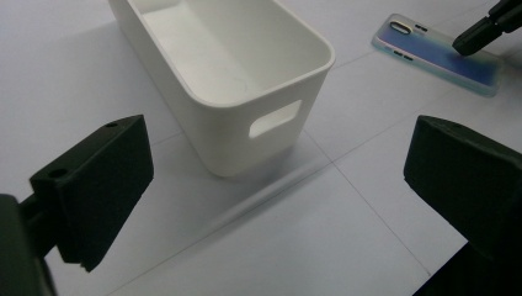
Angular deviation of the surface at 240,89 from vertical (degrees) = 87
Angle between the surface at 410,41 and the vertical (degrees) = 90
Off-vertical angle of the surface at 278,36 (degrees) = 2
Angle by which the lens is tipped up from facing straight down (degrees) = 34
